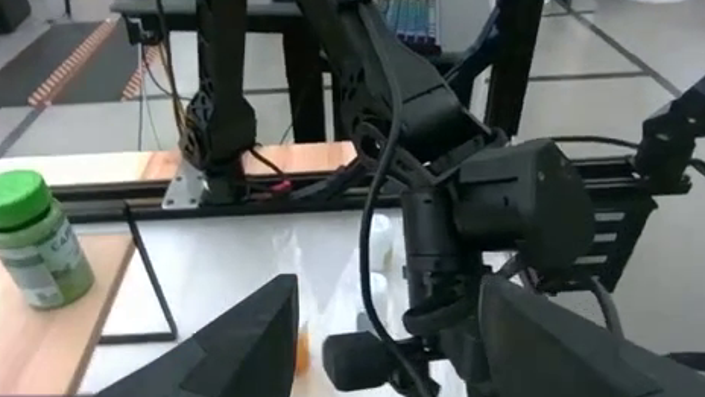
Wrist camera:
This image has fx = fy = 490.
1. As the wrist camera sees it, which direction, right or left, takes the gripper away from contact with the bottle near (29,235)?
right
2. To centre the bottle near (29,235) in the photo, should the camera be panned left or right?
left
